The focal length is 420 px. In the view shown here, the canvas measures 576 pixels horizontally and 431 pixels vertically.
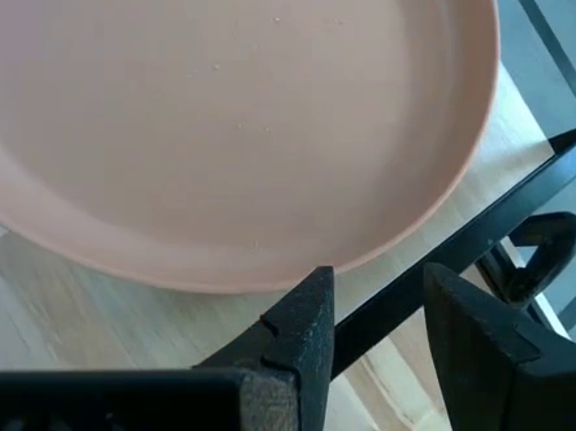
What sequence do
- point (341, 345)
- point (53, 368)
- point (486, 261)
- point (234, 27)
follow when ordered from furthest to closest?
point (486, 261), point (53, 368), point (234, 27), point (341, 345)

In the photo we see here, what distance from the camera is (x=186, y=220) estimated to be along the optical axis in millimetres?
137

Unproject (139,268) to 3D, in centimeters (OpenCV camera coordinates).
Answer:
(-3.9, 1.4, 11.8)

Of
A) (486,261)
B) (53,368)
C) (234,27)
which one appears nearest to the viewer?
(234,27)

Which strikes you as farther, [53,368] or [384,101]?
[53,368]

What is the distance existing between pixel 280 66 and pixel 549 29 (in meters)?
1.791

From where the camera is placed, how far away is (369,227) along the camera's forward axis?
136 millimetres

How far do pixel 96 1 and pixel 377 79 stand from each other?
9.9cm

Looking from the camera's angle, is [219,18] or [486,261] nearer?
[219,18]

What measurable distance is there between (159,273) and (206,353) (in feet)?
0.140

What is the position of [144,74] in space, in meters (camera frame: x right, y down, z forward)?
(-0.047, -0.047, 0.146)

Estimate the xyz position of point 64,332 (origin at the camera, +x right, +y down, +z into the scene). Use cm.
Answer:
(-13.4, 7.1, 27.3)

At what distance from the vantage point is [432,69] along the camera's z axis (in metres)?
0.156

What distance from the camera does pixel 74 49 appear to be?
14.5 cm

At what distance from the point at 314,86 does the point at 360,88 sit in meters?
0.018

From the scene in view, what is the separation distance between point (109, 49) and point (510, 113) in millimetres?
167

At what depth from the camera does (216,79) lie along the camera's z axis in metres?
0.148

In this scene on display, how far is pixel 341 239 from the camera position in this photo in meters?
0.135

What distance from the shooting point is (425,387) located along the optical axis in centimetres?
31.8

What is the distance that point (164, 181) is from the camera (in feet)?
0.458

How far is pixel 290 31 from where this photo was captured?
0.154 m

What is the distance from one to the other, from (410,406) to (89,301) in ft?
0.777

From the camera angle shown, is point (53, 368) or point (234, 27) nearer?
point (234, 27)
